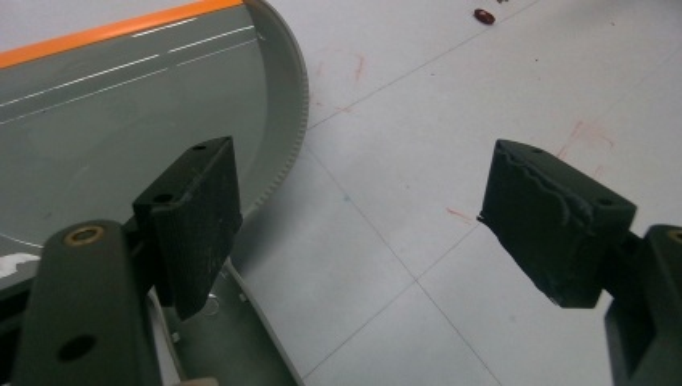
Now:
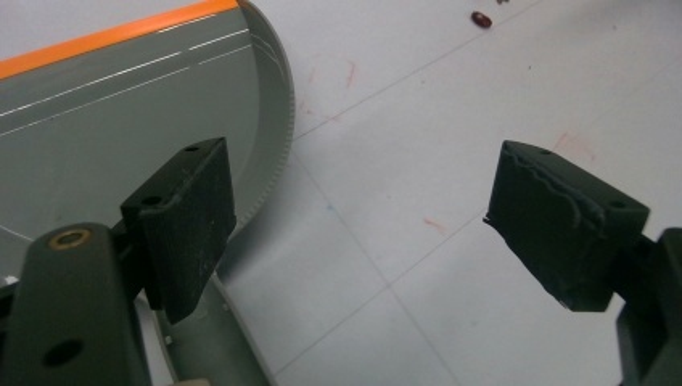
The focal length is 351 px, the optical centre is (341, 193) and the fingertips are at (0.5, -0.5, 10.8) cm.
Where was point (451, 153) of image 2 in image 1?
[467, 142]
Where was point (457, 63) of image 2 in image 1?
[465, 56]
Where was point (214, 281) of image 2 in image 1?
[232, 272]
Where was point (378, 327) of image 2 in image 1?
[409, 325]
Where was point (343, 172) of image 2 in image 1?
[358, 163]
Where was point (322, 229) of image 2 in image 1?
[340, 221]
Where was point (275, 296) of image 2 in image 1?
[294, 293]
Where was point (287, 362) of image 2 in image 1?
[312, 366]
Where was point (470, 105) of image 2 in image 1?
[482, 96]
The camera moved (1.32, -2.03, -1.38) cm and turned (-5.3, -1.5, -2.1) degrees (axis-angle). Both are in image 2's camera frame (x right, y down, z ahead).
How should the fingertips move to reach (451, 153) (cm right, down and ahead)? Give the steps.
In image 1: (467, 142)
Lens distortion: small
With the camera's turn undone = (467, 142) rotated by (5.3, 1.5, 2.1) degrees = (482, 113)
Shift in y = 113 - 153 = -40 px
Pixels from centre = 113 - 193 = -80 px
Depth = (focal length × move down - pixels from centre × move ahead) / shift = (351 × (-2.03) - (-80) × (-1.38)) / (-40) = (-712.53 - 110.4) / (-40) = -822.93 / (-40) = 20.6 cm
Right of the camera = (x - centre x) × depth / focal length = (451 - 341) × 20.6 / 351 = 6.5 cm
Down from the camera = (y - centre y) × depth / focal length = (153 - 193) × 20.6 / 351 = -2.3 cm
From the fingertips = (right, down, depth) - fingertips = (6.5, -2.3, 20.6) - (0.5, -0.5, 10.8) = (6.0, -1.8, 9.8) cm
Is that point where the fingertips would close? no
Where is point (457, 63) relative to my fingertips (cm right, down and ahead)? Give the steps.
In image 1: (465, 56)
Lens distortion: small
With the camera's turn undone = (465, 56) rotated by (5.3, 1.5, 2.1) degrees = (487, 21)
Shift in y = 21 - 63 = -42 px
Pixels from centre = 21 - 193 = -172 px
Depth = (focal length × move down - pixels from centre × move ahead) / shift = (351 × (-2.03) - (-172) × (-1.38)) / (-42) = (-712.53 - 237.36) / (-42) = -949.89 / (-42) = 22.6 cm
Right of the camera = (x - centre x) × depth / focal length = (457 - 341) × 22.6 / 351 = 7.5 cm
Down from the camera = (y - centre y) × depth / focal length = (63 - 193) × 22.6 / 351 = -8.4 cm
From the fingertips = (right, down, depth) - fingertips = (7.5, -8.4, 22.6) - (0.5, -0.5, 10.8) = (7.0, -7.9, 11.8) cm
Is that point where the fingertips would close? no
